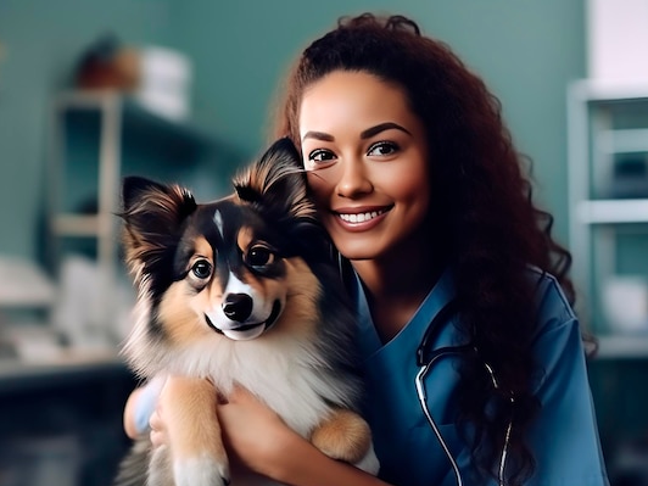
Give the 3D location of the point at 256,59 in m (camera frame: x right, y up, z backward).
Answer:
(-0.32, 0.88, -4.27)

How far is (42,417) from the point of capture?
6.57ft

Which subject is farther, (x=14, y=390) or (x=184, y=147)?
(x=184, y=147)

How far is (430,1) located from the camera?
13.5 feet

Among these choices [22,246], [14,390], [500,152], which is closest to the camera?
[500,152]

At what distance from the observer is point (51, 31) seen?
3032mm

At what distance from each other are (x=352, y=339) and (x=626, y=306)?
8.93ft

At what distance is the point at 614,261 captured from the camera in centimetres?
378

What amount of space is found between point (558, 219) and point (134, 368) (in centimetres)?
329

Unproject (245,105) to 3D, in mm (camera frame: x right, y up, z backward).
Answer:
(-375, 657, -4264)

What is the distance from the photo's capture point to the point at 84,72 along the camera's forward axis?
310 cm

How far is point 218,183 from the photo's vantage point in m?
4.05

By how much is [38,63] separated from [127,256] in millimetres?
2333

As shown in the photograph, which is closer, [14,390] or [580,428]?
[580,428]

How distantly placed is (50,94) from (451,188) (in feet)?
7.64

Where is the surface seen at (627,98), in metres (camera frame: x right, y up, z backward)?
(1.17, 0.56, -3.44)

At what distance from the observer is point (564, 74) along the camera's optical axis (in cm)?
393

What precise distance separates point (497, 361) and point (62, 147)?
2387mm

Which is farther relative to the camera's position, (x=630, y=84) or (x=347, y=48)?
(x=630, y=84)

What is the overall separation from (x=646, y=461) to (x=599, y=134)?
52.3 inches

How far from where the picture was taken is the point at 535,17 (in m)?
3.95

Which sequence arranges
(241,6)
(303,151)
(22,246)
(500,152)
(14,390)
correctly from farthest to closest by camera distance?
(241,6), (22,246), (14,390), (500,152), (303,151)

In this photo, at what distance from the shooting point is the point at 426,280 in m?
1.00
